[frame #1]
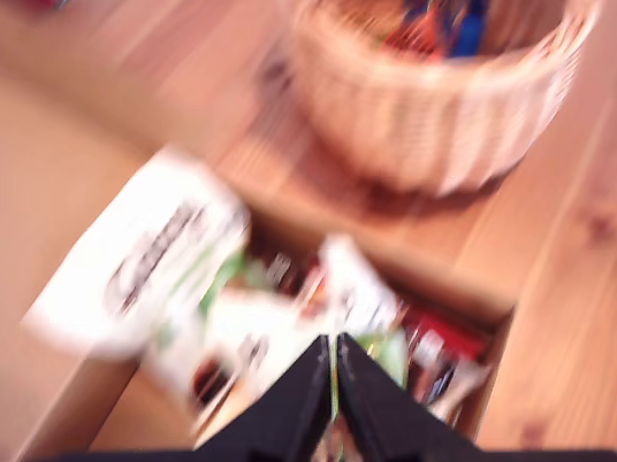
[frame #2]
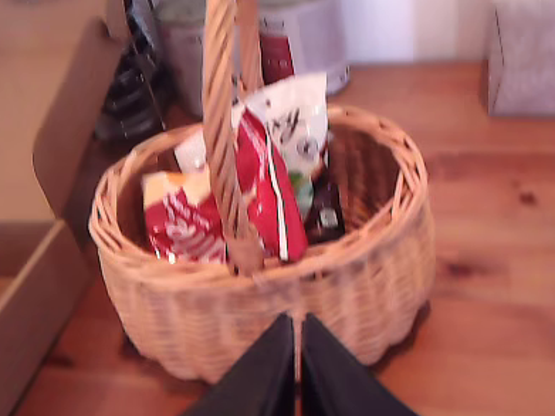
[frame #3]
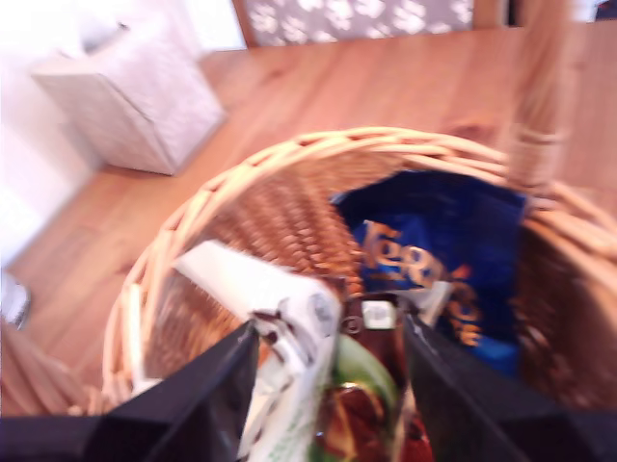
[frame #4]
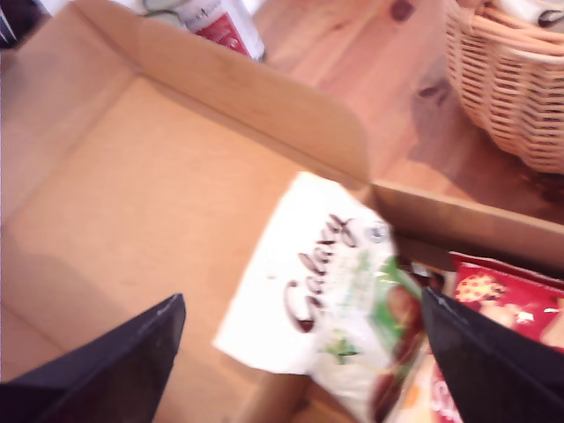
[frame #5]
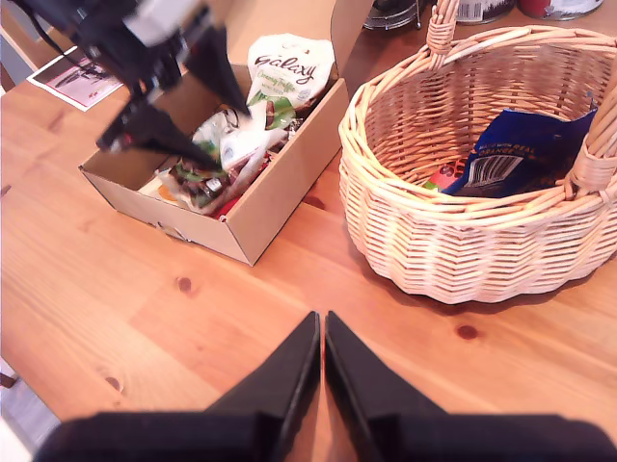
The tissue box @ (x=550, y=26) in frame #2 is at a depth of 54.7 centimetres.
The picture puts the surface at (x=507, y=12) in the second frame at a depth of 55.0 centimetres.
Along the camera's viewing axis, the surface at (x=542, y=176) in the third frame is 14.2 centimetres out.
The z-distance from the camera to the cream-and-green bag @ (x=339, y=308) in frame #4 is 22.4 centimetres.
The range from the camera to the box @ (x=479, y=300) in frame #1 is 29.9 centimetres.
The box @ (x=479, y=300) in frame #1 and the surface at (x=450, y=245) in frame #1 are 7.4 centimetres apart.
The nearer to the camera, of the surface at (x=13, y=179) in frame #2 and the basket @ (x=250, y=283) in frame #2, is the basket @ (x=250, y=283) in frame #2.
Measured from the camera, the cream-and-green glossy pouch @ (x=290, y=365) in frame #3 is 12.4 centimetres away.
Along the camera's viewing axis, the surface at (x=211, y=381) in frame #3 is 9.4 centimetres out.
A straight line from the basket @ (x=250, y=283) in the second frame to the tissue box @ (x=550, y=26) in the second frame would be 38.0 centimetres long.
